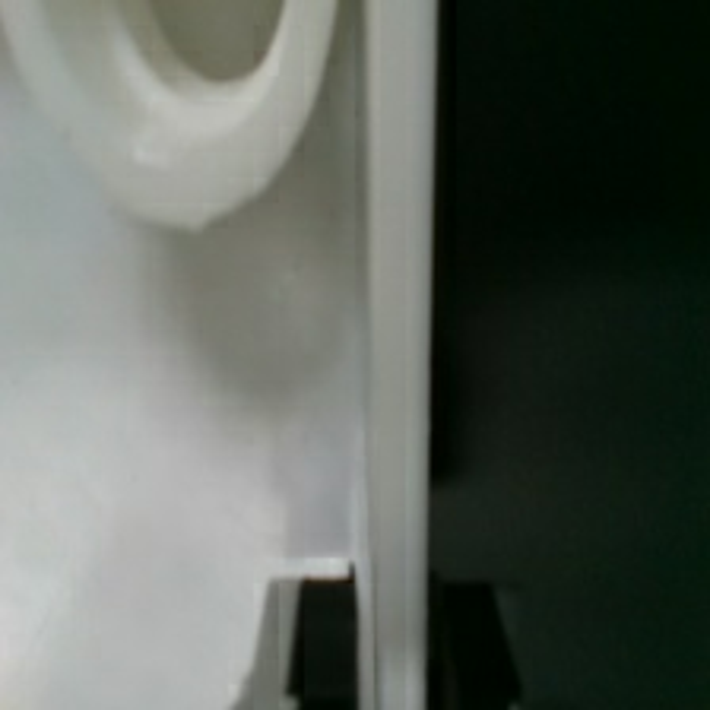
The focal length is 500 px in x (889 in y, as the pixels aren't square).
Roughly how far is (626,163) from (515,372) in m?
0.027

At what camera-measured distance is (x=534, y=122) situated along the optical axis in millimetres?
84

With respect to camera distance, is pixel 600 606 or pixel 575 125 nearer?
pixel 575 125

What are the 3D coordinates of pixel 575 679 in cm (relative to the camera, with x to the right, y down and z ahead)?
(4.8, 4.1, 11.2)

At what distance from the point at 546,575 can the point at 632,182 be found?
4.7cm

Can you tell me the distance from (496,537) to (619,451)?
2.6cm

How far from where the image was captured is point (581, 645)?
109 millimetres

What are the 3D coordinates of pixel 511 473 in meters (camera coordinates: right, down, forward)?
(0.030, 0.014, 0.099)

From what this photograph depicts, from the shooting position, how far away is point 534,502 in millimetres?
101

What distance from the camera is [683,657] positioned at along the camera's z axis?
111mm

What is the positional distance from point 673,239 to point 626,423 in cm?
2.1

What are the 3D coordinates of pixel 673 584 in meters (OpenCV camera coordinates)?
(0.067, 0.028, 0.107)

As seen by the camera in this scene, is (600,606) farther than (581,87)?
Yes

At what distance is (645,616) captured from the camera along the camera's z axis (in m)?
0.108

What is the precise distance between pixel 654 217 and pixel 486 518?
4.3 cm

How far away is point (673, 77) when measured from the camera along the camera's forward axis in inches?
3.28

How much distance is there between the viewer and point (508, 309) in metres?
0.091

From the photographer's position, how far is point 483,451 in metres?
0.098

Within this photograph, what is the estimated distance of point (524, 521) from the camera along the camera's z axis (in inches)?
4.00
